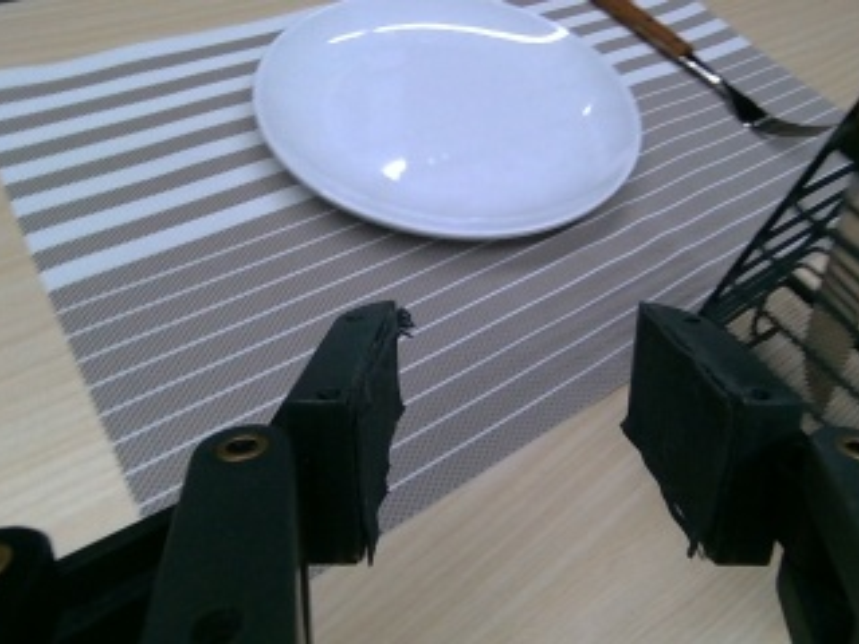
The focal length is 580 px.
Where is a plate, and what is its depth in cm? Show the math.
Position in the image: (444, 114)
Edge pixels: (256, 119), (640, 119)
Size in the image = 640 − 256 = 384 px
True size ≈ 19.7 cm
Distance from the camera = focal length × true size ÷ size in the image = 580 × 19.7 ÷ 384 = 29.8 cm
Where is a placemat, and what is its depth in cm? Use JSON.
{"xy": [170, 256], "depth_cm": 24.6}
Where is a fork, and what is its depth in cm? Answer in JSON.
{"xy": [667, 38], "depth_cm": 38.1}
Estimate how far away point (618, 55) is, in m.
0.379
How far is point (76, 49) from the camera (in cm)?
31.4
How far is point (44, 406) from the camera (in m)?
0.205
